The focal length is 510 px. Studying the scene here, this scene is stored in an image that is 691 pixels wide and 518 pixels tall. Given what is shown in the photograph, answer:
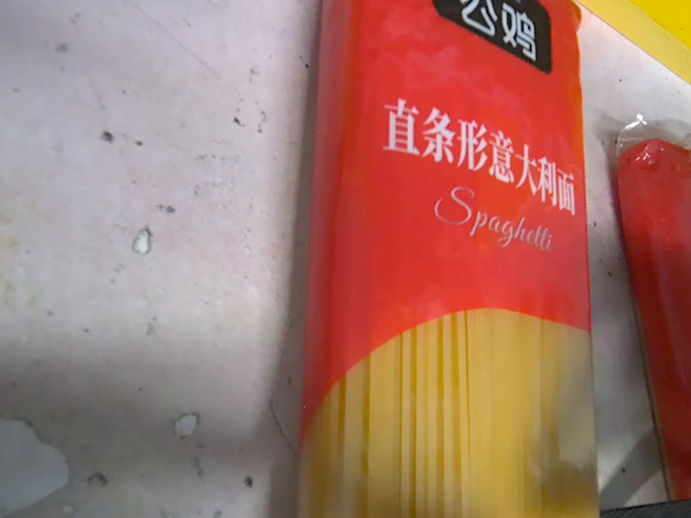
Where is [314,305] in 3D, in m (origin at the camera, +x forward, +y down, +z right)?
(0.113, 0.010, -0.006)

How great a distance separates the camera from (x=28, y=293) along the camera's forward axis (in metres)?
0.100

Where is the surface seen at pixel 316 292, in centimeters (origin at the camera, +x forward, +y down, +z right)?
(11.4, 0.8, -0.6)

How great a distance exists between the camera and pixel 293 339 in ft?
0.395

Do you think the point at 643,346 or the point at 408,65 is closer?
the point at 408,65

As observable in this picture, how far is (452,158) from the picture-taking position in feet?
0.391

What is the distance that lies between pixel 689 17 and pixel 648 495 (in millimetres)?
213

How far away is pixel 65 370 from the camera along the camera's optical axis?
9.9 centimetres

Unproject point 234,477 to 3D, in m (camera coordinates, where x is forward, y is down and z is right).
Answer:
(0.106, 0.044, -0.023)

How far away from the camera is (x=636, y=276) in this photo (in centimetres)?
18.7

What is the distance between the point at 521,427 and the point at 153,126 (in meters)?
0.101

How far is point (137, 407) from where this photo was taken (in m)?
0.102

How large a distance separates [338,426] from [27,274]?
6.2 cm

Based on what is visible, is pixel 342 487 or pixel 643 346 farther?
pixel 643 346

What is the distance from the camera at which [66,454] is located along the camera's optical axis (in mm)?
95

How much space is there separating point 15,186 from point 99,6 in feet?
0.134

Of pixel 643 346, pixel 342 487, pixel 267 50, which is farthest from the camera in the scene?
pixel 643 346

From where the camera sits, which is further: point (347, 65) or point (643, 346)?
point (643, 346)

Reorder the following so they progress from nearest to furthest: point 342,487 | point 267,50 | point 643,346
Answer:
point 342,487, point 267,50, point 643,346

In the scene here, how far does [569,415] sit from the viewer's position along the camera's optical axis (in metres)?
0.115

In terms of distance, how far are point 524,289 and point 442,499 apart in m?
0.051

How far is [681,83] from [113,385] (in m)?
0.284

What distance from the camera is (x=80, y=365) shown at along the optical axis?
10.0cm
